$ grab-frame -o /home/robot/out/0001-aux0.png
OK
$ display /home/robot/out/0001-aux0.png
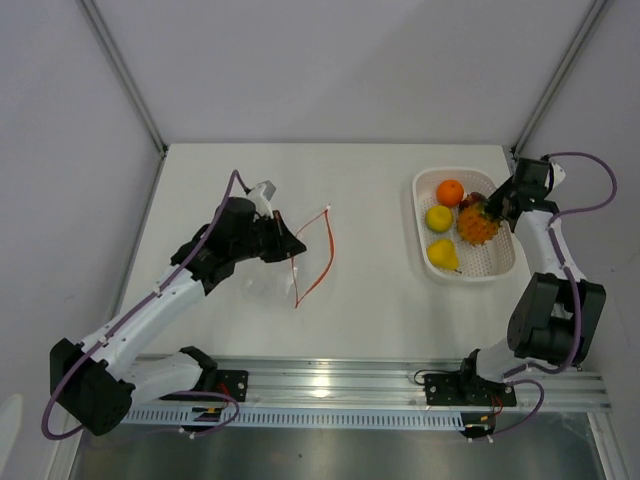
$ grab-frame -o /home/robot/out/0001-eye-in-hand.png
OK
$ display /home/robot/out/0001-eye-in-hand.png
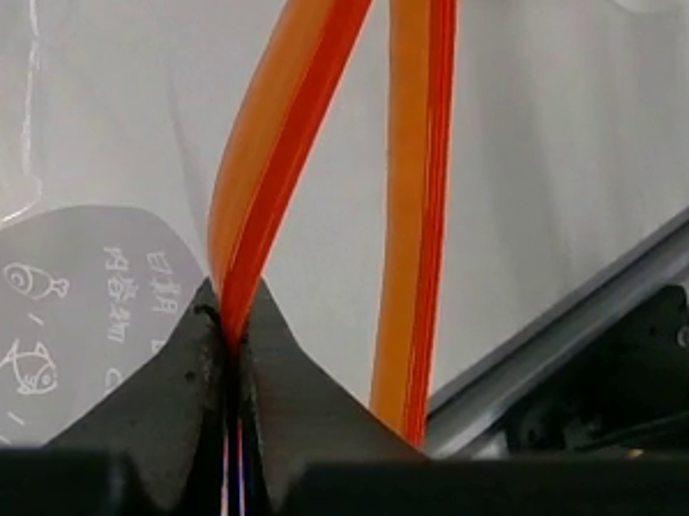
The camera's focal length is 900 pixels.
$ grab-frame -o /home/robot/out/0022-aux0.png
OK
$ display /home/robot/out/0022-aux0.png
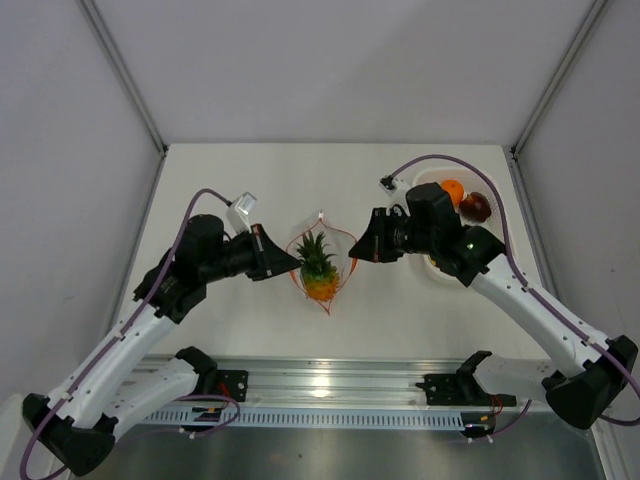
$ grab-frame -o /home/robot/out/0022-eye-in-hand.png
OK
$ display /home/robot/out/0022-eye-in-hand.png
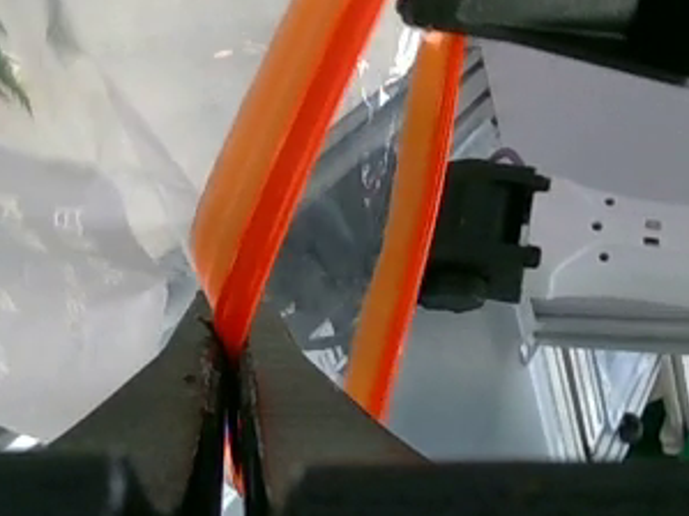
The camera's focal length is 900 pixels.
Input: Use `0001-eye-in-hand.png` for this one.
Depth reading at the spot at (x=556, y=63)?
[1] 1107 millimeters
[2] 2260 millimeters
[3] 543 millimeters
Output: [3] 543 millimeters
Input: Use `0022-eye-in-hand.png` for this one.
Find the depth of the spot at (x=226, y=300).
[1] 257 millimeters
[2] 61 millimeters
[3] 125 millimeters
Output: [3] 125 millimeters
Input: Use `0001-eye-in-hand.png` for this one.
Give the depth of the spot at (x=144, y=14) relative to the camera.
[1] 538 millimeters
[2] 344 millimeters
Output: [2] 344 millimeters
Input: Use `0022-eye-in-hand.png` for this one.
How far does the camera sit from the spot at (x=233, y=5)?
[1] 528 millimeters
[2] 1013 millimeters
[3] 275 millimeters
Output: [1] 528 millimeters
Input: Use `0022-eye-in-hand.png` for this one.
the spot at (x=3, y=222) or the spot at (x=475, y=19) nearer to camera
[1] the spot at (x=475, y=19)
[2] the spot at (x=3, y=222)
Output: [1] the spot at (x=475, y=19)
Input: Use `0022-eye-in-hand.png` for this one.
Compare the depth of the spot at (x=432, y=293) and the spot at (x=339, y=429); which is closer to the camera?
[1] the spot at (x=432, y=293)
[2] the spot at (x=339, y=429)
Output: [2] the spot at (x=339, y=429)
